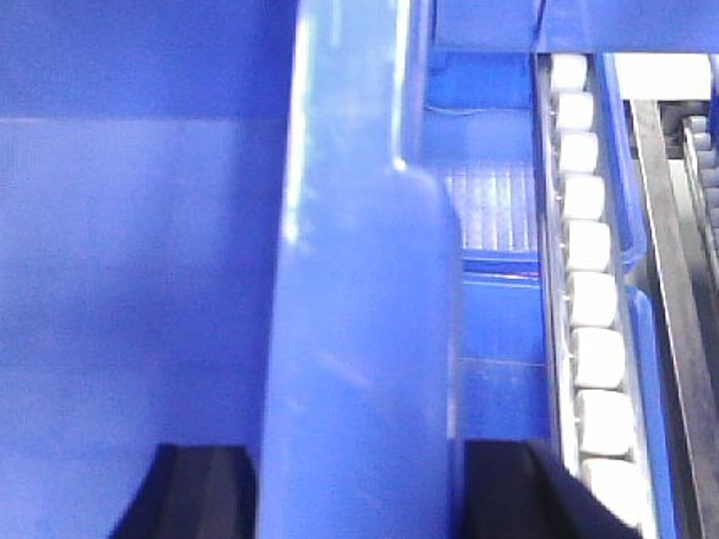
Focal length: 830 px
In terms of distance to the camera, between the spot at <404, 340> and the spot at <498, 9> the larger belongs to the spot at <498, 9>.
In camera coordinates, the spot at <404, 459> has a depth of 9.6 cm.
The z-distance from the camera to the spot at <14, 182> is 30.3 cm.
